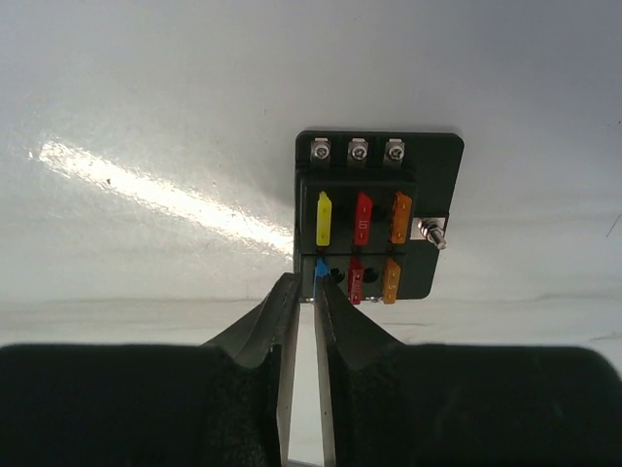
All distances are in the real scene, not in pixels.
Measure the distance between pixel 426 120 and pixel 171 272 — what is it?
5.32 inches

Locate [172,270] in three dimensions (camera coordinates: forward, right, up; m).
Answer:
(0.183, -0.068, -0.017)

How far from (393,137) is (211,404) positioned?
0.444 ft

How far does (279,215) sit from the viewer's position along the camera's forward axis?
17.3cm

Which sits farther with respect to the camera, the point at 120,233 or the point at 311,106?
the point at 120,233

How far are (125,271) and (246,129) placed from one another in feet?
0.300

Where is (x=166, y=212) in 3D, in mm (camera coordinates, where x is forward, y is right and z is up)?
(168, -65, 10)

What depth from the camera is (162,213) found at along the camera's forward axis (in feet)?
0.553

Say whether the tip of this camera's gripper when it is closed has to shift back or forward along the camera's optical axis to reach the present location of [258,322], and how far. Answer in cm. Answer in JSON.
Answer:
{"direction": "back", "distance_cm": 5.6}

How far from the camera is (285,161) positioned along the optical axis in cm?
16.0

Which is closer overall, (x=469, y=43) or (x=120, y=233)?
(x=469, y=43)

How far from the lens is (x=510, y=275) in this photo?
200 mm

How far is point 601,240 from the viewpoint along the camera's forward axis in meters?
0.193

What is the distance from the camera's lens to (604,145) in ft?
0.549

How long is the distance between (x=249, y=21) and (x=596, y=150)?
15.7cm

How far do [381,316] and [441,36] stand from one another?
5.37 inches

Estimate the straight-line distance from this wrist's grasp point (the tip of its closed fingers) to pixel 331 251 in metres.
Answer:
0.019

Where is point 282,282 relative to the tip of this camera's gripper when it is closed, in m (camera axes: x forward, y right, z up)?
(-0.021, -0.005, 0.002)

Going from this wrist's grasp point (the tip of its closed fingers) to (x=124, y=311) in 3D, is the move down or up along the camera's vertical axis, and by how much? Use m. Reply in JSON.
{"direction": "down", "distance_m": 0.021}

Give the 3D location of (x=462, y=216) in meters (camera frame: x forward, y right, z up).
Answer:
(0.180, 0.070, 0.009)

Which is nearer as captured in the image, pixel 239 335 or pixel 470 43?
pixel 239 335

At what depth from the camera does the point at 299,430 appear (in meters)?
0.253

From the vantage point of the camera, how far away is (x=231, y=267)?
7.28 inches

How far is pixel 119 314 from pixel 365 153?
0.482 feet

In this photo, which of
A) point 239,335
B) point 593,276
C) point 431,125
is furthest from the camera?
point 593,276

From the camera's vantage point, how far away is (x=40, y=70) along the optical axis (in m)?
0.137

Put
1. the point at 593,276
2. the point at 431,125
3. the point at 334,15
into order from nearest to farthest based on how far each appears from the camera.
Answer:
the point at 334,15, the point at 431,125, the point at 593,276
